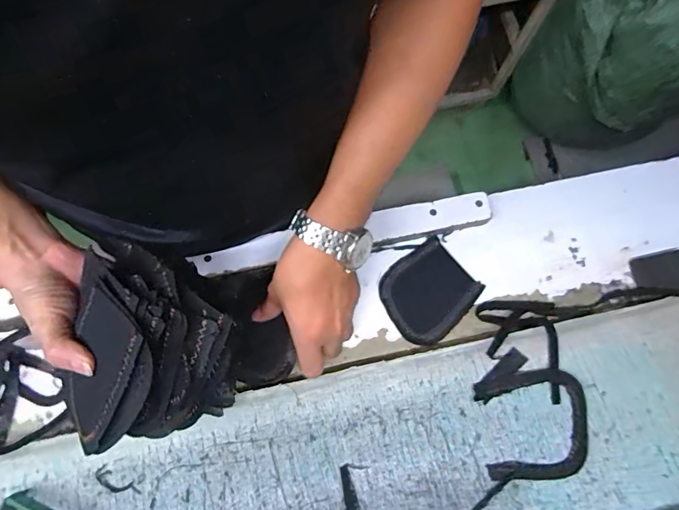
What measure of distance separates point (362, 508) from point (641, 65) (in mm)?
1154

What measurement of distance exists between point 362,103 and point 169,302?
216mm

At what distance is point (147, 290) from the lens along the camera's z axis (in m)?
0.312

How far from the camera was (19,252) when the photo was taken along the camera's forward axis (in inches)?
13.88

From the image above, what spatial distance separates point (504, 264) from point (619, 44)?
0.881 metres

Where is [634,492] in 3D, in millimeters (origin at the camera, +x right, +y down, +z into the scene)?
(282, 227, 397)

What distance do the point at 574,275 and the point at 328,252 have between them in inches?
12.45

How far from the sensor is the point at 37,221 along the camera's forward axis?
0.367 meters

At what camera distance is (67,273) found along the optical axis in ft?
1.201

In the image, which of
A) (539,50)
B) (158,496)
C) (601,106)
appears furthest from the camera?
(539,50)

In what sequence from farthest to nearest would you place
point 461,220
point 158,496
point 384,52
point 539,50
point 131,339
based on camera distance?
point 539,50
point 461,220
point 158,496
point 384,52
point 131,339

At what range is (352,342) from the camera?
0.460m

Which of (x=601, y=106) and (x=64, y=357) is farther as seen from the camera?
(x=601, y=106)

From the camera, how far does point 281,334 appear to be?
1.482ft

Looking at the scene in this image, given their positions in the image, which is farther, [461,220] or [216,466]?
[461,220]

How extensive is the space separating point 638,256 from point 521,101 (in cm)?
117.3

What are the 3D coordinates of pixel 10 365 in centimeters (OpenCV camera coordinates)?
(-34.8, 11.6, 43.9)

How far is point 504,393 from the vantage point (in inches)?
16.32

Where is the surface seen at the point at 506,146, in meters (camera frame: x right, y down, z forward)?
(0.694, -0.451, 1.728)

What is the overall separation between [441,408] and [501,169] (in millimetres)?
1490

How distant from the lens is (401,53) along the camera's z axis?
1.034 ft

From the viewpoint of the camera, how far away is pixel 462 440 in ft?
1.339

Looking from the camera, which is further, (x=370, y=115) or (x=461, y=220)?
(x=461, y=220)
